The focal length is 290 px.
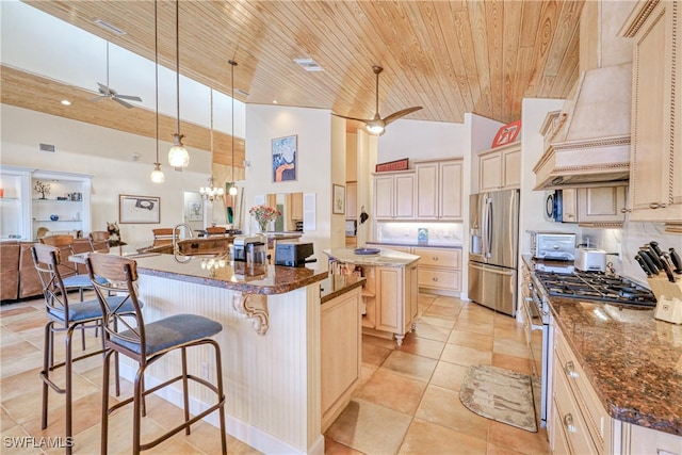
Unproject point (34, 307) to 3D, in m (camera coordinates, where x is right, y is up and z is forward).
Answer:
(-4.75, -1.24, 4.42)

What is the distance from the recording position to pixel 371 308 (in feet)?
11.0

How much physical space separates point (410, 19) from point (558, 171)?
1887 mm

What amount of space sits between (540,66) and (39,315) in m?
7.12

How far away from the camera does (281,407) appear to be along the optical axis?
1627 millimetres

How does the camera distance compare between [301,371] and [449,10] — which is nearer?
[301,371]

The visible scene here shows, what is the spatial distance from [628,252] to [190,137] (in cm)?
910

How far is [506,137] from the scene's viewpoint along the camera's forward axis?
450 cm

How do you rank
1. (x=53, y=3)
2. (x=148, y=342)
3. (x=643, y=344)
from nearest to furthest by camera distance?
(x=643, y=344), (x=148, y=342), (x=53, y=3)

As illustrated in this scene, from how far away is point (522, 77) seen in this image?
3381 millimetres

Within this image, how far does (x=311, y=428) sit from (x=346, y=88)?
4.52m

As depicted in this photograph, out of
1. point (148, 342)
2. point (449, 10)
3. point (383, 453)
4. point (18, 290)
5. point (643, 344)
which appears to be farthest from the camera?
point (18, 290)

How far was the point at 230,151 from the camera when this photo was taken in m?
9.66

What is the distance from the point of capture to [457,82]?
3756mm

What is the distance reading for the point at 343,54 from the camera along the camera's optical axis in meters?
3.48

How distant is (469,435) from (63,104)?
8180 mm

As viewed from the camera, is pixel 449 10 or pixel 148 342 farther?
pixel 449 10

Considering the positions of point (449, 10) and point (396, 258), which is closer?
point (449, 10)

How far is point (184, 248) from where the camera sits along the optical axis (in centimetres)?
395

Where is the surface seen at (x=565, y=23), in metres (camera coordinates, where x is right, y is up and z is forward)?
(1.83, 1.66, 2.32)

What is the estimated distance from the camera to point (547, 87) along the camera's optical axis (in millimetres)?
3510

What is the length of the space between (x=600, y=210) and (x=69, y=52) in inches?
306

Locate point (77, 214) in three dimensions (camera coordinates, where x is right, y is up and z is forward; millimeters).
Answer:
(-5764, 279, 6238)
